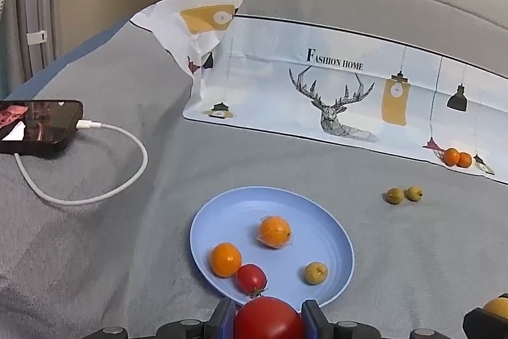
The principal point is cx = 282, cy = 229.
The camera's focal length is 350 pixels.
Give the 3D coordinates of the phone relative to the camera origin, in inches, with the axis convention x right, y down, z forward.
(-9.1, -3.3, 9.4)

